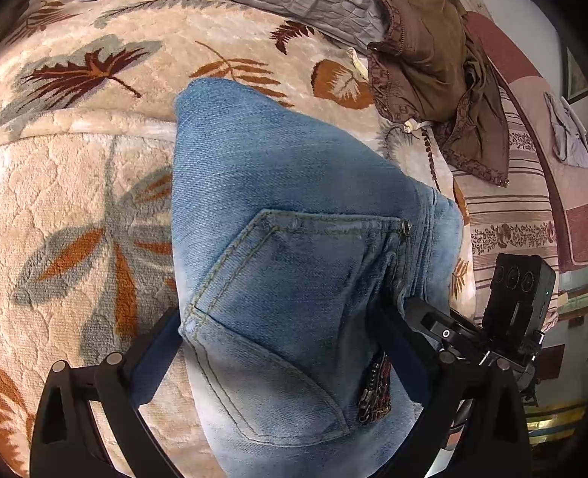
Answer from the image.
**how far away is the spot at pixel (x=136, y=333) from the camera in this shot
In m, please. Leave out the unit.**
0.090

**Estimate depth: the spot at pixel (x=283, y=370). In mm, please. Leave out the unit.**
83

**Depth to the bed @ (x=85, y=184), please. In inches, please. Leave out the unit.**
3.5

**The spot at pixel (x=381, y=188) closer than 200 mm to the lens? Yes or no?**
yes

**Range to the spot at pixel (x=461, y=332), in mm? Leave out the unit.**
113

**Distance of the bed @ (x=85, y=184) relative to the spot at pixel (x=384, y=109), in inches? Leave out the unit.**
16.0

